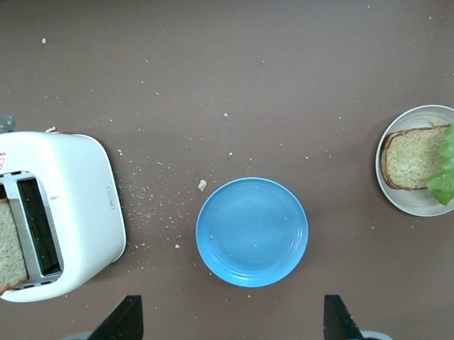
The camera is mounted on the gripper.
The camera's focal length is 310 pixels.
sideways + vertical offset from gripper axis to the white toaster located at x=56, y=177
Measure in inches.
left by 9.4 and up by 2.1

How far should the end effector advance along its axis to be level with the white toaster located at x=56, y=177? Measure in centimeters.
22.6

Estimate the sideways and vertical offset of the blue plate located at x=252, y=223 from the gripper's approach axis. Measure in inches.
right by 0.3 and down by 1.6

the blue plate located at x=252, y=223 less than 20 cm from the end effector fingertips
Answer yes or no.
no

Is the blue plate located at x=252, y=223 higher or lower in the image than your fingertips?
higher

